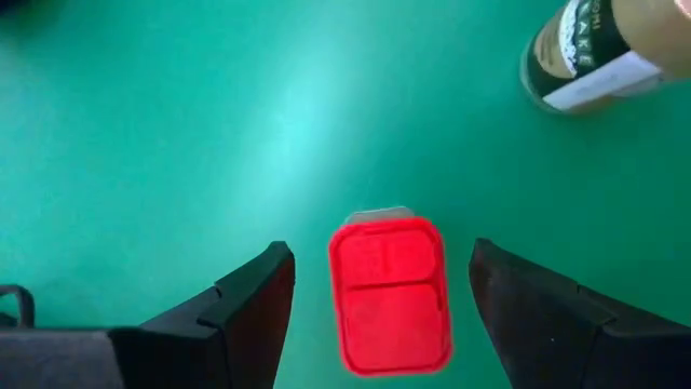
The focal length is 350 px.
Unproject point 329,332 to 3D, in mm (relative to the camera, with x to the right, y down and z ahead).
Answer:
(-12, 90, 235)

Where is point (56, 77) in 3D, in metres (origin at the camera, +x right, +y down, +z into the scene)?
(-0.195, -0.081, 0.231)

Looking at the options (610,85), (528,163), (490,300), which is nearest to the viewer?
(490,300)

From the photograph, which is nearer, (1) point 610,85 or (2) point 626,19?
(2) point 626,19

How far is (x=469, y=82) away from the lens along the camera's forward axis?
220 millimetres

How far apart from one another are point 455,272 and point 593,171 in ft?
0.36

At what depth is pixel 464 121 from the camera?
0.729ft

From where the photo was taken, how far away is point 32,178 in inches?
9.33

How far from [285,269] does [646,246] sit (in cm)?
24.5

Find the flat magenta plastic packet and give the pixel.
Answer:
(390,292)

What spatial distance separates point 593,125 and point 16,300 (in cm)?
40.5

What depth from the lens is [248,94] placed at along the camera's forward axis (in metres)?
0.23

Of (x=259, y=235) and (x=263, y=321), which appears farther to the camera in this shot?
(x=259, y=235)

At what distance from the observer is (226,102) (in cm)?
22.7

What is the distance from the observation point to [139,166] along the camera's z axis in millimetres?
233

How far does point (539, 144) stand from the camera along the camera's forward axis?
22.1cm

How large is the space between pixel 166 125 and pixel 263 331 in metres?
0.20

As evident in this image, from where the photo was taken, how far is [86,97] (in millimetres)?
231
